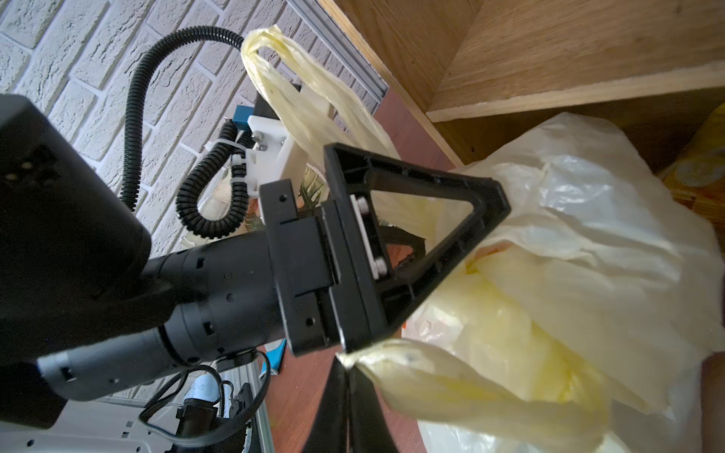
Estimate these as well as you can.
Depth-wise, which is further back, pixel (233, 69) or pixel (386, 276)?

Pixel (233, 69)

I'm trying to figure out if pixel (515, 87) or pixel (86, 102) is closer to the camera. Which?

Pixel (515, 87)

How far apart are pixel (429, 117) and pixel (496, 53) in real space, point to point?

Approx. 55 mm

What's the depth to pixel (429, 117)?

Approx. 201 mm

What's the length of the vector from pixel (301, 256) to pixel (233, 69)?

Approx. 633 mm

